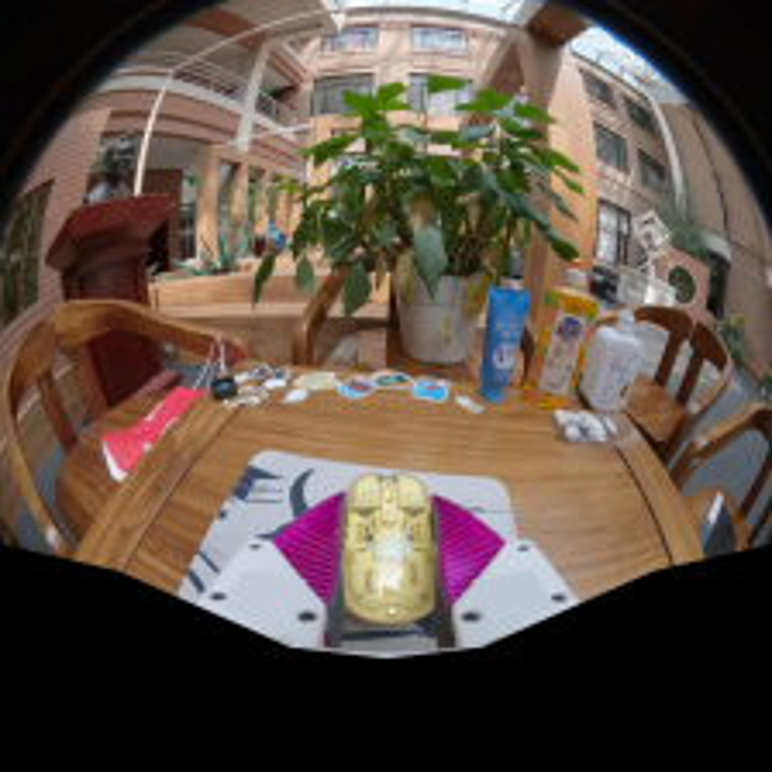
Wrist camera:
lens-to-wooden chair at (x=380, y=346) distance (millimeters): 1013
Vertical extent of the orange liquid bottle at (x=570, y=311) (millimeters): 187
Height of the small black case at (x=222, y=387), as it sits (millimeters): 16
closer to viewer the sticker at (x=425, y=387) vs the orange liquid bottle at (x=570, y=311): orange liquid bottle
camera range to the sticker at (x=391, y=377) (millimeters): 469
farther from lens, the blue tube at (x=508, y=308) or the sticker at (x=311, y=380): sticker
